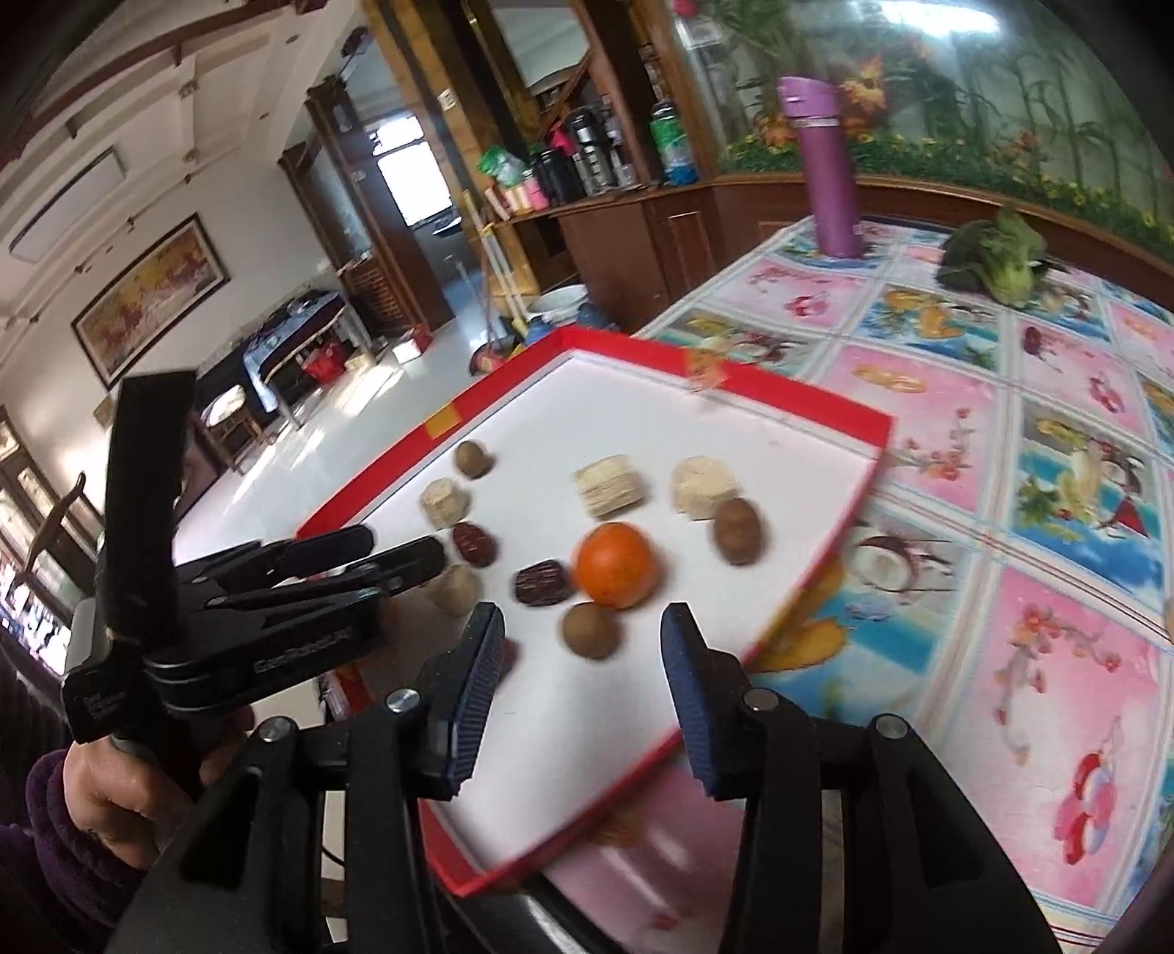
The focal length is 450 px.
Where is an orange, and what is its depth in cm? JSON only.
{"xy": [617, 571], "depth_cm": 16.5}
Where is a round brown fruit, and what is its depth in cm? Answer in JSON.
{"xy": [739, 534], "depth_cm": 17.1}
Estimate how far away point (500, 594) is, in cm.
20.8
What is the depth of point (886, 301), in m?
0.313
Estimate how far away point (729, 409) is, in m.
0.258
